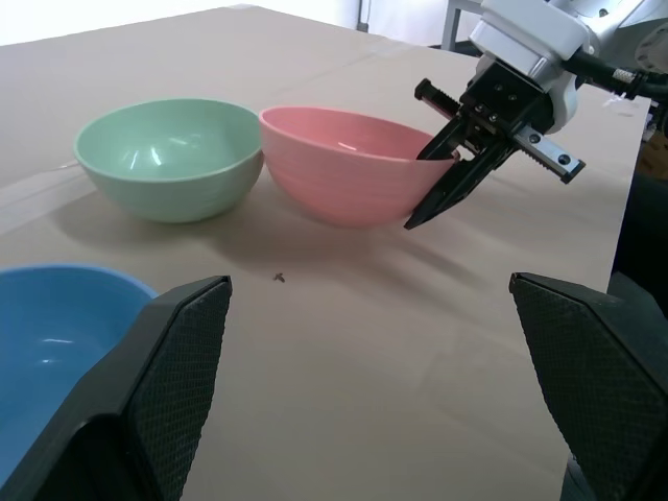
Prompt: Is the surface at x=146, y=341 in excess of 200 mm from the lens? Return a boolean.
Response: false

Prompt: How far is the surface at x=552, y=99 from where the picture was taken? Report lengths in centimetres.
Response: approximately 24 cm

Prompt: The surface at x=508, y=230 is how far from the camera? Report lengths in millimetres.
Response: approximately 323 mm

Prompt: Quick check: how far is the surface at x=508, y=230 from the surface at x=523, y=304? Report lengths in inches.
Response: approximately 10 in

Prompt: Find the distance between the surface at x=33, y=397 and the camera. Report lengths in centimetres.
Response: approximately 19 cm

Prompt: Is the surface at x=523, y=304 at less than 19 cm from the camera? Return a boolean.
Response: true

